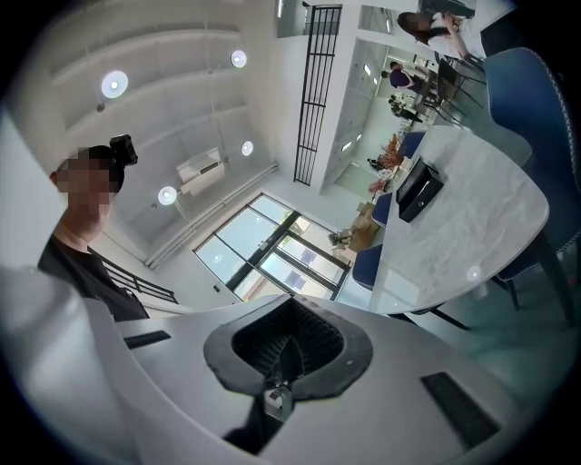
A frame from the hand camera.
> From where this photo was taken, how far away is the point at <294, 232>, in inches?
about 175.0in
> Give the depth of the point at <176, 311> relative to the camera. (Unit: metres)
about 1.999m
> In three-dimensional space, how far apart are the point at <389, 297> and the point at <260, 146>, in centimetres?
about 589.3cm
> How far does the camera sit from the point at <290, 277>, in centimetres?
about 368.1cm
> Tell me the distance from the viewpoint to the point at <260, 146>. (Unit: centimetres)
about 487.5cm
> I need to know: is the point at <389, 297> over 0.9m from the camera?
no
